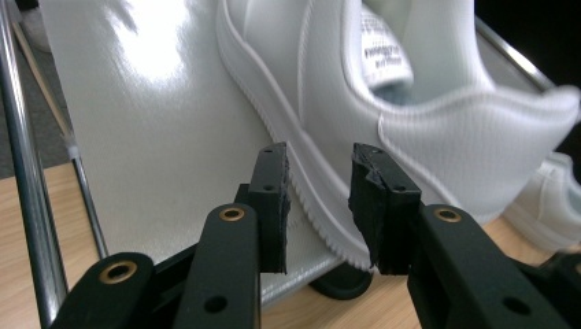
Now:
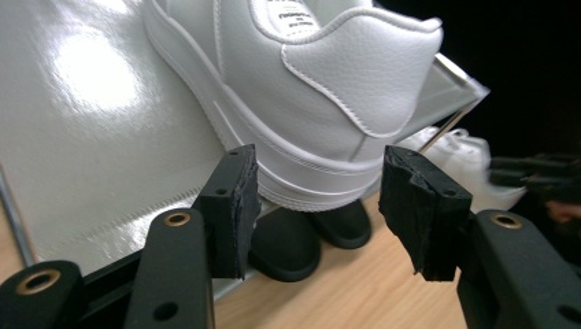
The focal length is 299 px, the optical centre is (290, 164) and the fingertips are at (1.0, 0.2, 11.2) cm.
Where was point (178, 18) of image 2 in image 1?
[256, 47]
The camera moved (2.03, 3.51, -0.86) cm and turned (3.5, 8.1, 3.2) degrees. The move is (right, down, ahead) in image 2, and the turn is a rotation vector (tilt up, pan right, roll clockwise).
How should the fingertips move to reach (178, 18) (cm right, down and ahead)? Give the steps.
Same point in image 1: (256, 47)
Lens distortion: small
With the camera's turn undone = (256, 47) rotated by (-3.5, -8.1, -3.2) degrees = (207, 68)
Disparity in y = 68 - 18 = 50 px
Pixels from centre = 68 - 164 = -96 px
Depth = (focal length × move down - pixels from centre × move ahead) / disparity = (299 × 3.51 - (-96) × (-0.86)) / 50 = (1049.49 - 82.56) / 50 = 966.93 / 50 = 19.3 cm
Right of the camera = (x - centre x) × depth / focal length = (178 - 290) × 19.3 / 299 = -7.2 cm
Down from the camera = (y - centre y) × depth / focal length = (18 - 164) × 19.3 / 299 = -9.4 cm
From the fingertips = (right, down, depth) - fingertips = (-7.2, -9.4, 19.3) - (1.0, 0.2, 11.2) = (-8.2, -9.6, 8.1) cm
Would closing now pinch that exact spot? no
